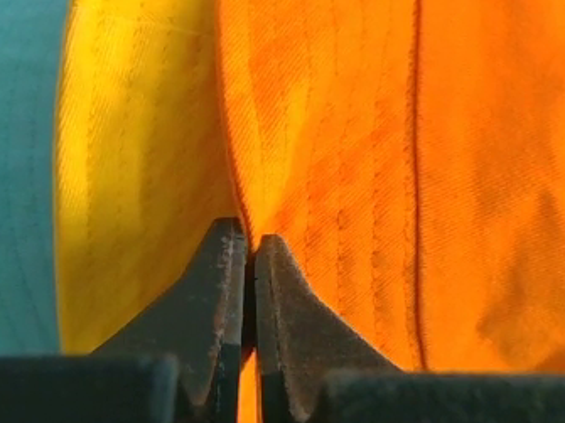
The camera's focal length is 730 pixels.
From the camera's point of view, is point (270, 273) or point (245, 27) farther away? Reply in plain English.
Answer:
Point (245, 27).
Please report the distance between the lens and point (403, 120). Measure in cm. No need to be exact. Reply in plain English.
Answer:
Its depth is about 15 cm.
Point (159, 130) — depth (cm)? No need to be exact. Reply in plain English.
Answer:
Depth: 14 cm.
Tell me the distance from the viewpoint to point (371, 209). Measure in cm. No need to be exact. Reply in plain English.
Answer:
15 cm.
What is the distance between point (159, 130) and point (371, 209), measured point to point (cm)? No need to be exact. Reply in plain English.
Answer:
It comes to 5 cm.
Quick one: depth of point (34, 336) (cm)? No need to be exact. Reply in plain English.
Answer:
That's 16 cm.
